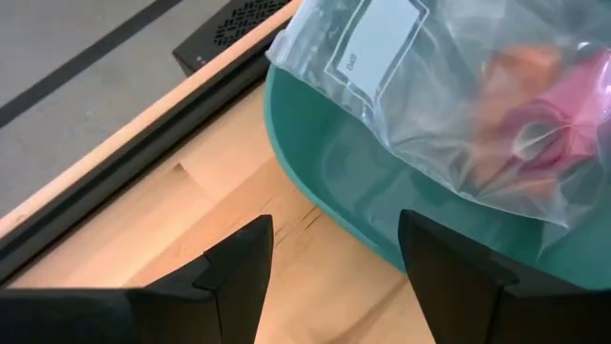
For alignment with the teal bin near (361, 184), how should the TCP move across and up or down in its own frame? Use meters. Move the gripper 0.029m right and 0.031m down.
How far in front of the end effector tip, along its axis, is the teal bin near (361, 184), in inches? 4.6in.
